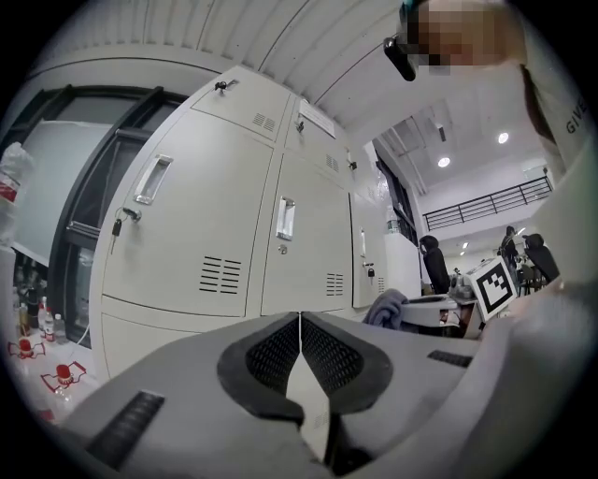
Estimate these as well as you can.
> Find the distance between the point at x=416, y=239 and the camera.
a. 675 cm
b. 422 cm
b
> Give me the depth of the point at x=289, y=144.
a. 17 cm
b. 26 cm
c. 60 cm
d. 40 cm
d
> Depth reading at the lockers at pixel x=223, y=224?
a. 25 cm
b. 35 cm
a
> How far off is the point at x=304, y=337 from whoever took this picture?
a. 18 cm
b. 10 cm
b
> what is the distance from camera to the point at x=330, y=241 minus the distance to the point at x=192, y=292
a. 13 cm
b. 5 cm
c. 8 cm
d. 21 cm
d
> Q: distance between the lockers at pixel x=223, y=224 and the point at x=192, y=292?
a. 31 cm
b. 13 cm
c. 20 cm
b
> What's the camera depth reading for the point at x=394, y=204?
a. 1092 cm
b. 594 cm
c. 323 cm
c
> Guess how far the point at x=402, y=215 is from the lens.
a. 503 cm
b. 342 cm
b
